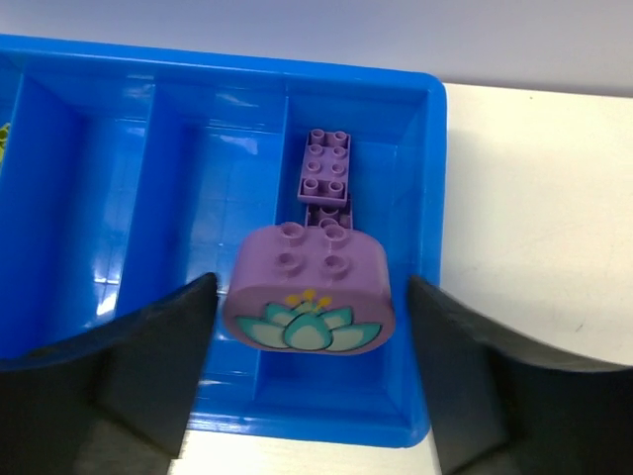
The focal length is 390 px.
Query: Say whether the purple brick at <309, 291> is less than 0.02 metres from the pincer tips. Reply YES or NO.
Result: NO
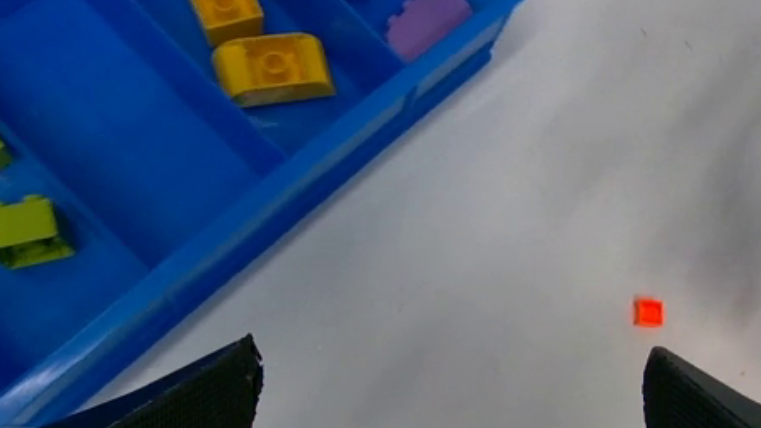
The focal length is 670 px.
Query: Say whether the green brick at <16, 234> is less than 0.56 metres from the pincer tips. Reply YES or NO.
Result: YES
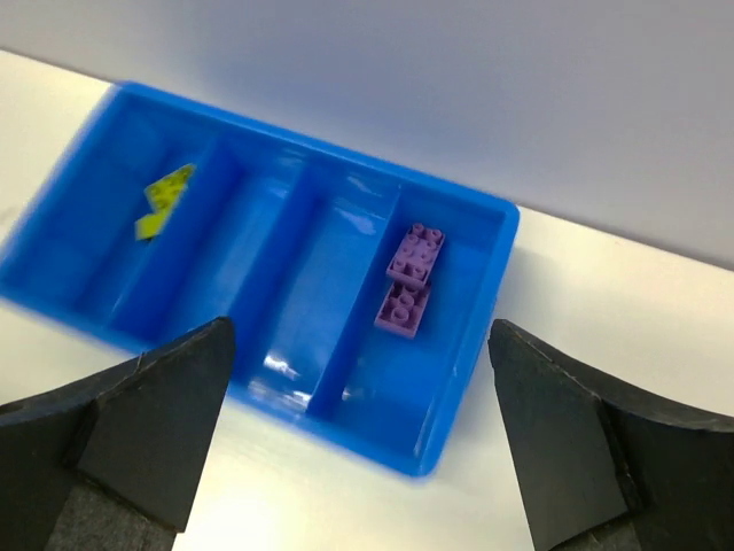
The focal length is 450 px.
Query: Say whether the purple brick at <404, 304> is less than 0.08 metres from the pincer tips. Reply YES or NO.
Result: NO
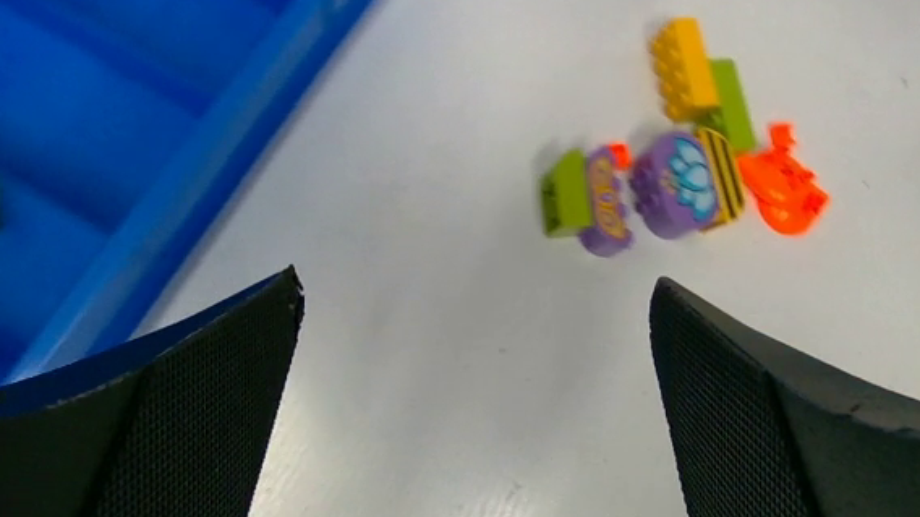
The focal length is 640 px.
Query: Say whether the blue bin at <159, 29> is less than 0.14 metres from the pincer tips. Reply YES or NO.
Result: NO
